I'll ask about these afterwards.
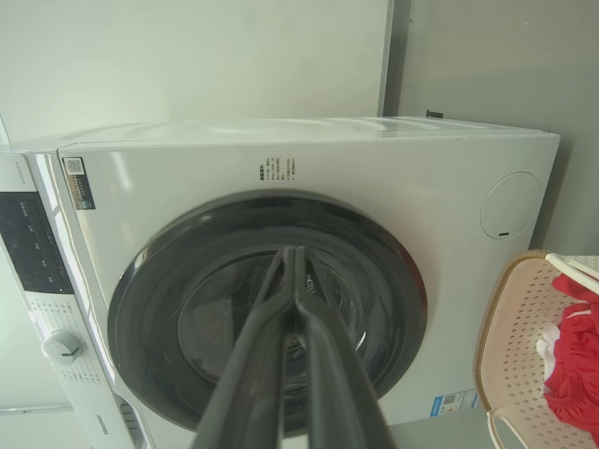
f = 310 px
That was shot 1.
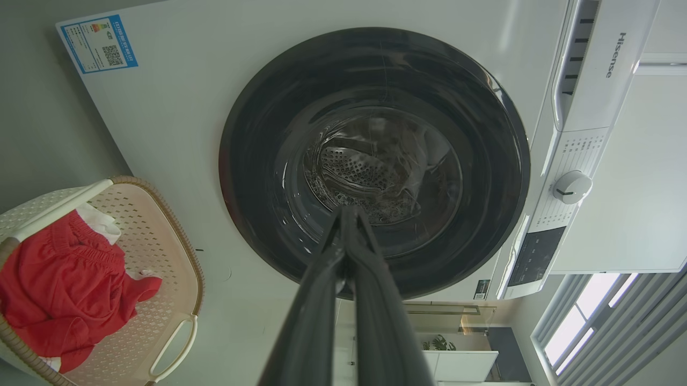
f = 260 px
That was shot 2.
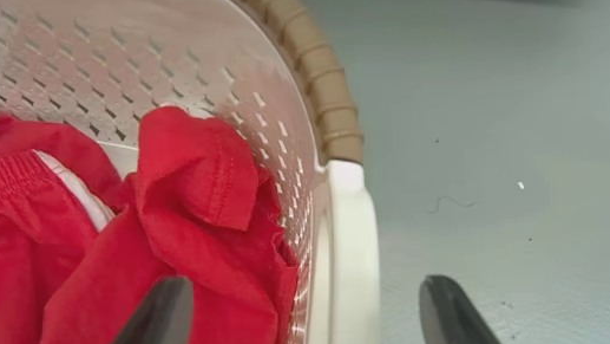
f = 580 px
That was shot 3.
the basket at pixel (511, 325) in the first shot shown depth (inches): 17.6
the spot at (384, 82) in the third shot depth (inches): 11.0
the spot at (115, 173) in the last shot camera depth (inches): 9.4
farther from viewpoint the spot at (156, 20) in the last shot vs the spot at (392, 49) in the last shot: spot at (392, 49) in the last shot
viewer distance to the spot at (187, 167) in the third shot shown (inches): 8.1
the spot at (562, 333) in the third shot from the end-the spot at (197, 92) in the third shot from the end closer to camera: spot at (562, 333) in the third shot from the end
